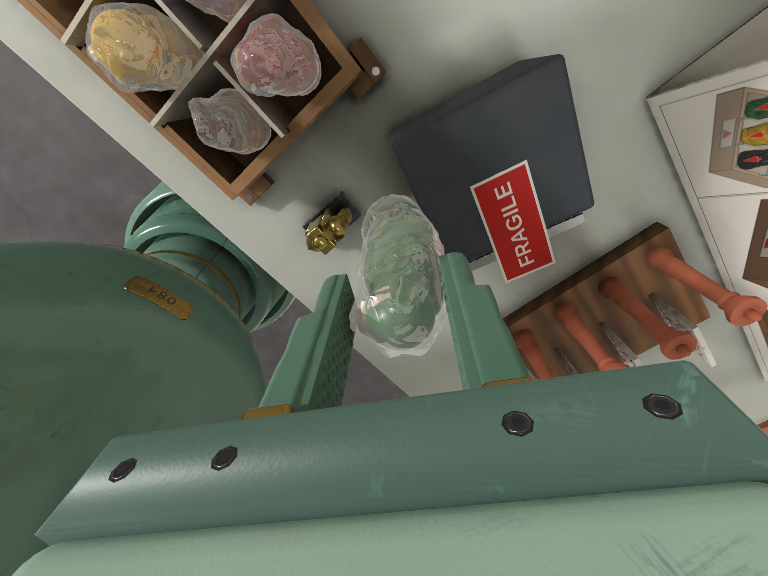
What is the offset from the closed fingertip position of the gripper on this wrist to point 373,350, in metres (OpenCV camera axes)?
(-0.018, 0.076, 0.276)

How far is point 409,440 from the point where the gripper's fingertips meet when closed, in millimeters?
98

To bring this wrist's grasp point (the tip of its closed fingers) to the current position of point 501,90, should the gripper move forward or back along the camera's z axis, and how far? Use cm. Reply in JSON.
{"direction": "forward", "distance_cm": 7.7}

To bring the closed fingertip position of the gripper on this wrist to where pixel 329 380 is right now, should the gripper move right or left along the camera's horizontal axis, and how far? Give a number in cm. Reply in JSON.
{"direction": "left", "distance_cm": 2.1}

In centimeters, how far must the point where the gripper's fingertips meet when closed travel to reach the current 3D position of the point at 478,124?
15.0

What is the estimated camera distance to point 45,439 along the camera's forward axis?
21.1 centimetres

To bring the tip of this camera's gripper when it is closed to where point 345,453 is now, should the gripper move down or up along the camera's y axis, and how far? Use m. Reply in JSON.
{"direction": "down", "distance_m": 0.028}

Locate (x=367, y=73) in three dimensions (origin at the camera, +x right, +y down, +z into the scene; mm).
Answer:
(-13, -167, 278)

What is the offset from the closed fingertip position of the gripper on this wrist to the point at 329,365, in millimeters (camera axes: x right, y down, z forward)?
(-22, 25, -45)

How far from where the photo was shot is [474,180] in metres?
0.26

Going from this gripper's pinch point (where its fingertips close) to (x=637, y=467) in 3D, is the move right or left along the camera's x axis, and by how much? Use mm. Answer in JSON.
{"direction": "right", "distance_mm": 27}

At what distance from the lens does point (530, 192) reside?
262 mm

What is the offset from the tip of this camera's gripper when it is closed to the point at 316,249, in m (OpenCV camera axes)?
(-0.064, -0.032, 0.156)

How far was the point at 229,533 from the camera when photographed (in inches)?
2.03

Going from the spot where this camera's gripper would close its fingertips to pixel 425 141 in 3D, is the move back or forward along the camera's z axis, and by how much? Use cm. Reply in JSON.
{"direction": "forward", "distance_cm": 9.1}

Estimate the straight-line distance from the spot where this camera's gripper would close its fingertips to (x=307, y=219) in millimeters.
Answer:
220

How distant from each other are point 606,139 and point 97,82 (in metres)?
0.43

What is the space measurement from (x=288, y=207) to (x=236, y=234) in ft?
0.20

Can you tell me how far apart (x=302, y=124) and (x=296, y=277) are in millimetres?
164

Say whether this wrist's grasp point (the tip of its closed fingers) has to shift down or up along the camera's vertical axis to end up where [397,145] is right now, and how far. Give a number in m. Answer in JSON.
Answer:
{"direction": "up", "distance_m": 0.096}
